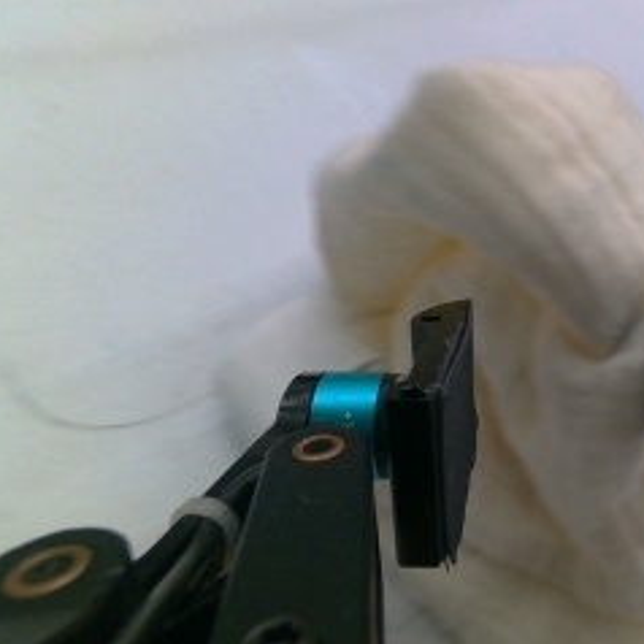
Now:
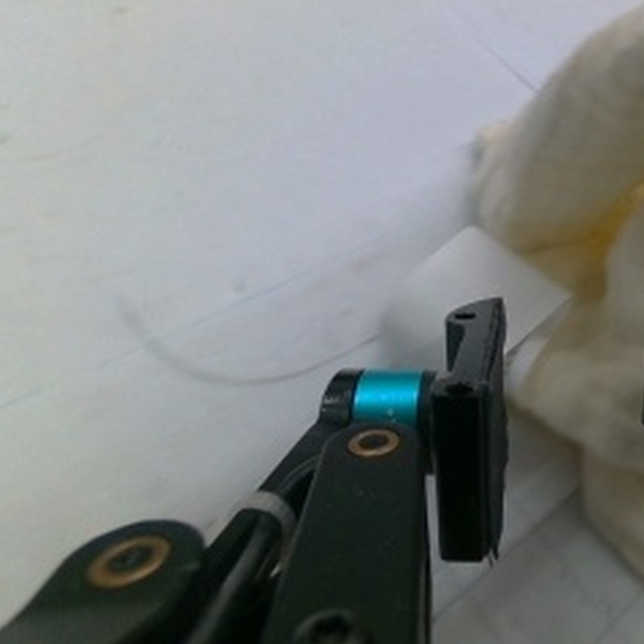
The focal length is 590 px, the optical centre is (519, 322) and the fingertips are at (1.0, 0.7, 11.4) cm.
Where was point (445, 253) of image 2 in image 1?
[269, 321]
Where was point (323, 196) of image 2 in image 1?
[197, 267]
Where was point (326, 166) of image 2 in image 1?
[205, 241]
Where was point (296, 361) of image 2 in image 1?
[145, 410]
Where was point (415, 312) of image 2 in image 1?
[241, 371]
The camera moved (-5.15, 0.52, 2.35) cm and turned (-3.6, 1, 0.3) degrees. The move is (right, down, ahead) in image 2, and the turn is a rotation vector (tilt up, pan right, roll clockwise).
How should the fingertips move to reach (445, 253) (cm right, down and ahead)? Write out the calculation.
Same point in image 1: (269, 321)
Lens distortion: small
Without the rotation = (269, 321) rotated by (3.6, -1, -0.3) degrees = (256, 285)
Disparity in x = 256 - 445 = -189 px
Pixels from centre = 256 - 519 = -263 px
Depth = (focal length * move right - pixels from centre * move ahead) / disparity = (590 * (-5.15) - (-263) * 2.35) / (-189) = (-3038.5 - (-618.05)) / (-189) = -2420.45 / (-189) = 12.8 cm
Right of the camera = (x - centre x) * depth / focal length = (445 - 519) * 12.8 / 590 = -1.6 cm
Down from the camera = (y - centre y) * depth / focal length = (253 - 322) * 12.8 / 590 = -1.5 cm
Offset = (right, down, depth) - fingertips = (-1.6, -1.5, 12.8) - (1.0, 0.7, 11.4) = (-2.6, -2.2, 1.4) cm
Would closing now pinch that exact spot? no
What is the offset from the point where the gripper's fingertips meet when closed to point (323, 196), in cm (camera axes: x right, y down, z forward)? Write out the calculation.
Same point in image 1: (197, 267)
Lens distortion: small
Without the rotation = (197, 267) rotated by (3.6, -1, -0.3) degrees = (181, 230)
Disparity in x = 181 - 323 = -142 px
Pixels from centre = 181 - 519 = -338 px
Depth = (focal length * move right - pixels from centre * move ahead) / disparity = (590 * (-5.15) - (-338) * 2.35) / (-142) = (-3038.5 - (-794.3)) / (-142) = -2244.2 / (-142) = 15.8 cm
Right of the camera = (x - centre x) * depth / focal length = (323 - 519) * 15.8 / 590 = -5.2 cm
Down from the camera = (y - centre y) * depth / focal length = (196 - 322) * 15.8 / 590 = -3.4 cm
Offset = (right, down, depth) - fingertips = (-5.2, -3.4, 15.8) - (1.0, 0.7, 11.4) = (-6.2, -4.1, 4.4) cm
Would closing now pinch that exact spot? no
